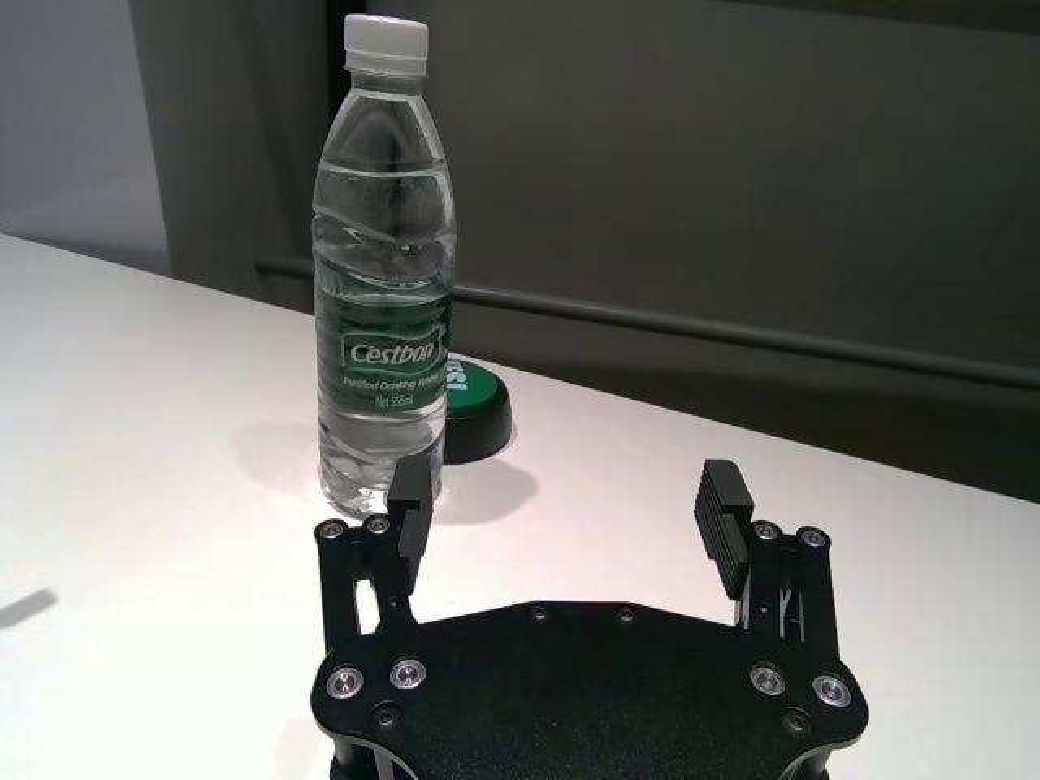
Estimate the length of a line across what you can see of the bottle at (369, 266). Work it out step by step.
Physical size: about 5.7 cm
Edge pixels: (316, 266), (452, 266)
Size in pixels = 452 - 316 = 136 px
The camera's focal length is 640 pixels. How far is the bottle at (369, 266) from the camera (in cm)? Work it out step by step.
Depth = focal length * physical size / size in pixels = 640 * 5.7 / 136 = 26.8 cm
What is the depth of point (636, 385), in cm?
100.7
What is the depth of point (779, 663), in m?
0.106
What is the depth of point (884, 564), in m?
0.344
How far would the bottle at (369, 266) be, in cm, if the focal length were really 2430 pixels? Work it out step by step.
Depth = focal length * physical size / size in pixels = 2430 * 5.7 / 136 = 101.8 cm
